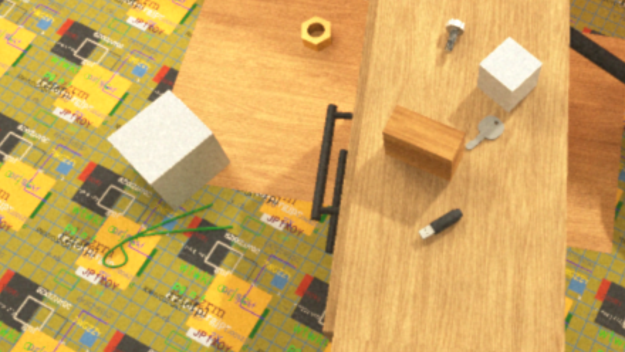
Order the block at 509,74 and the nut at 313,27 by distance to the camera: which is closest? The block
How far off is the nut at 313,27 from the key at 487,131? 41.6 centimetres
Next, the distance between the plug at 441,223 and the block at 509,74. 15.0 centimetres
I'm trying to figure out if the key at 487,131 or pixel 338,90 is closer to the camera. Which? The key at 487,131
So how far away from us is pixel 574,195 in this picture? 88.5 centimetres
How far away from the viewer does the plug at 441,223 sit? 63.6 centimetres
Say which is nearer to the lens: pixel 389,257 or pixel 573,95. Pixel 389,257
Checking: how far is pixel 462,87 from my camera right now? 69.8 centimetres
